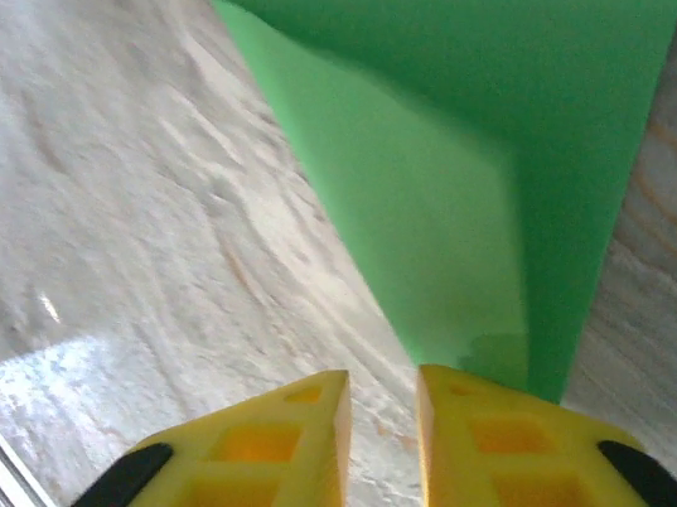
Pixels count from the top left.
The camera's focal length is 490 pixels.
Aligning the claw with the thin bright green paper sheet at (508,24) in the gripper frame takes 0.022 meters right and 0.064 meters up.
The forward offset of the thin bright green paper sheet at (508,24) from the gripper's fingertips along the approach axis is 0.024 meters.
